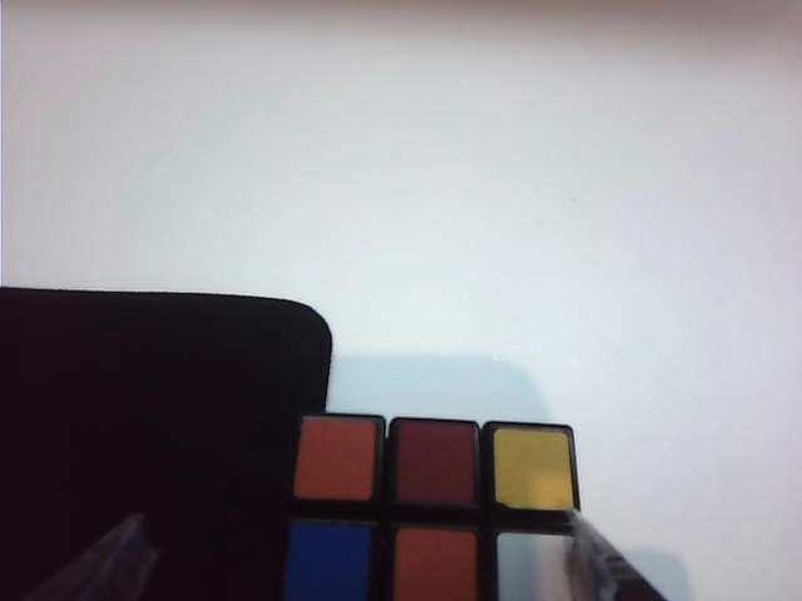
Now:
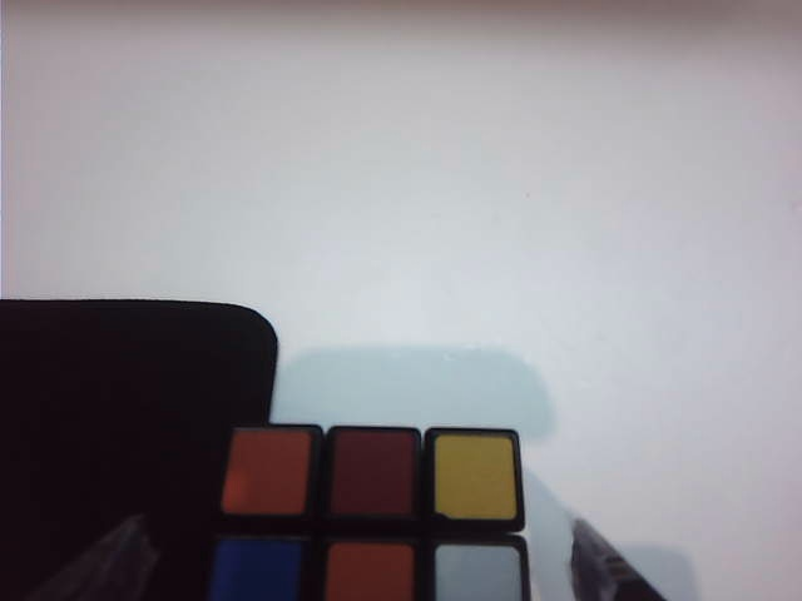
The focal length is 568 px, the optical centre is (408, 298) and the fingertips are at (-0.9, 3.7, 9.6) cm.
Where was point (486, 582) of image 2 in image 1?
[545, 571]
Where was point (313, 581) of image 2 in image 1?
[382, 564]
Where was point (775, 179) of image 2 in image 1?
out of view
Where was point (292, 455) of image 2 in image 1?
[359, 443]
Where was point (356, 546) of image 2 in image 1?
[421, 532]
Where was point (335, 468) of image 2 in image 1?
[399, 457]
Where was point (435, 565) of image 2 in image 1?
[496, 552]
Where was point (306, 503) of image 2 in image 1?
[373, 490]
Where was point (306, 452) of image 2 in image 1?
[372, 441]
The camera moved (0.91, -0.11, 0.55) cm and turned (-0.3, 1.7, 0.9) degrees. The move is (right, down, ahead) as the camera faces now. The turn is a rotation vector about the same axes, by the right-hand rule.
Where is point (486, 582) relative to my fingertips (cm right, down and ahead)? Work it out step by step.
Same point in image 1: (545, 571)
Lens distortion: small
Without the rotation = (545, 571) rotated by (0.3, -1.7, -0.9) degrees = (531, 563)
Disparity in x = 531 − 486 = 45 px
Pixels from centre = 531 − 408 = 123 px
Depth = (focal length × move right − pixels from centre × move ahead) ÷ disparity = (568 × 0.91 − 123 × 0.55) ÷ 45 = (516.88 − 67.65) ÷ 45 = 449.23 ÷ 45 = 10.0 cm
Right of the camera = (x − centre x) × depth ÷ focal length = (486 − 408) × 10.0 ÷ 568 = 1.4 cm
Down from the camera = (y − centre y) × depth ÷ focal length = (582 − 298) × 10.0 ÷ 568 = 5.0 cm
From the fingertips = (right, down, depth) − fingertips = (1.4, 5.0, 10.0) − (-0.9, 3.7, 9.6) = (2.3, 1.3, 0.4) cm
Is that point where the fingertips would close? maybe
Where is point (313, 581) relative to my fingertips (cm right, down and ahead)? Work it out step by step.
Same point in image 1: (382, 564)
Lens distortion: small
Without the rotation = (382, 564) rotated by (0.3, -1.7, -0.9) degrees = (369, 561)
Disparity in x = 369 − 313 = 56 px
Pixels from centre = 369 − 408 = -39 px
Depth = (focal length × move right − pixels from centre × move ahead) ÷ disparity = (568 × 0.91 − (-39) × 0.55) ÷ 56 = (516.88 − (-21.45)) ÷ 56 = 538.33 ÷ 56 = 9.6 cm
Right of the camera = (x − centre x) × depth ÷ focal length = (313 − 408) × 9.6 ÷ 568 = -1.6 cm
Down from the camera = (y − centre y) × depth ÷ focal length = (581 − 298) × 9.6 ÷ 568 = 4.8 cm
From the fingertips = (right, down, depth) − fingertips = (-1.6, 4.8, 9.6) − (-0.9, 3.7, 9.6) = (-0.7, 1.1, 0.0) cm
Is that point where the fingertips would close? yes
